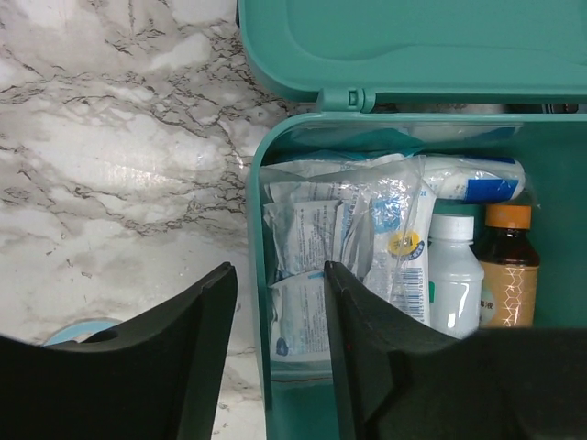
In terms of distance to the camera, which is greater: the point at <319, 421> or the point at <160, 116>?
A: the point at <160, 116>
B: the point at <319, 421>
Answer:
A
Which is the closer of the two, the point at <449, 233> or the point at <333, 186>?
A: the point at <449, 233>
B: the point at <333, 186>
Answer:
B
Is the point at <160, 43> nearer than 40 centimetres to the camera or not?
A: Yes
B: No
Answer:
A
How far from the camera would you say the point at <48, 164> is?
A: 99.2 centimetres
B: 10.5 centimetres
C: 46.9 centimetres
D: 22.2 centimetres
Answer:
D
how far between the point at <160, 116> and the point at <319, 421>
A: 20.9 centimetres
B: 5.1 centimetres
C: 42.1 centimetres
D: 10.4 centimetres
Answer:
A
the point at <480, 265> further than 54 centimetres from cam
A: No
B: Yes
Answer:
A
I need the actual distance from the point at <333, 186> to the point at <160, 43>, not the on-screen one.
A: 15.2 centimetres
B: 31.3 centimetres
C: 7.3 centimetres
Answer:
A
